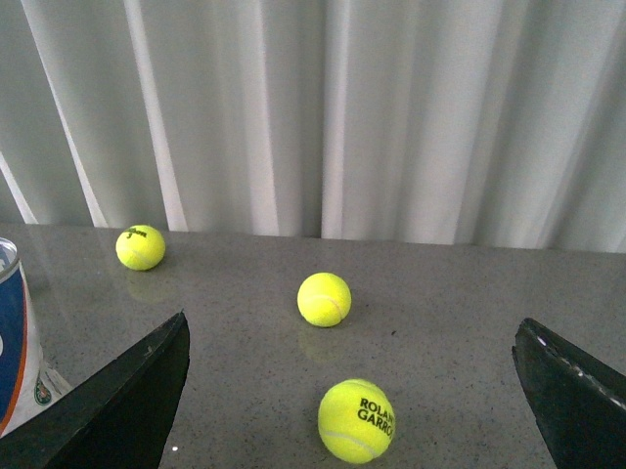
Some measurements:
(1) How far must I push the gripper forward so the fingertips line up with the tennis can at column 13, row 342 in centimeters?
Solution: That'd be 8.3 cm.
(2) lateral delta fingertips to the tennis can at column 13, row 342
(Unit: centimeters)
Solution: Estimate: 17.7 cm left.
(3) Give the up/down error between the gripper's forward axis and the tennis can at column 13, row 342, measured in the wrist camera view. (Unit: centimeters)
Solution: 8.9 cm down in the wrist view.
